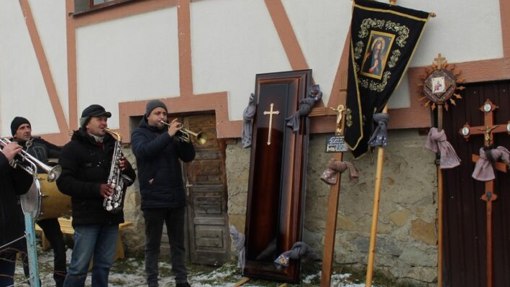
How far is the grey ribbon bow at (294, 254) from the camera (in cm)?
525.0
